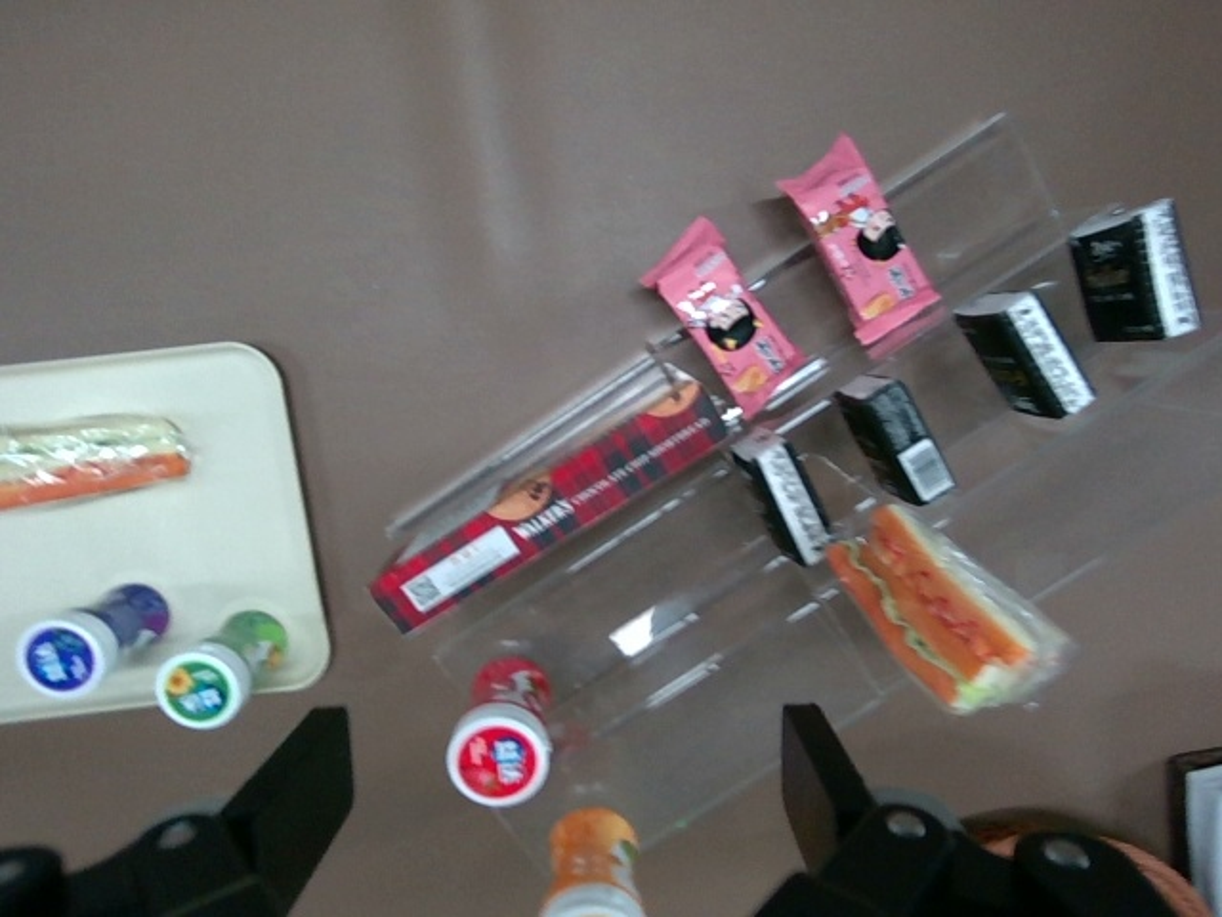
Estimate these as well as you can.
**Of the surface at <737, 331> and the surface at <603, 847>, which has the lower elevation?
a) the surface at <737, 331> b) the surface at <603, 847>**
a)

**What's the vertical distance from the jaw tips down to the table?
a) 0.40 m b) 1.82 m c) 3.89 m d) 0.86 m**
a)

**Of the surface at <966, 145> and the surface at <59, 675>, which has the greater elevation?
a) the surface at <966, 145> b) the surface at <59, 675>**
b)

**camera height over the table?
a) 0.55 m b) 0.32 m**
a)

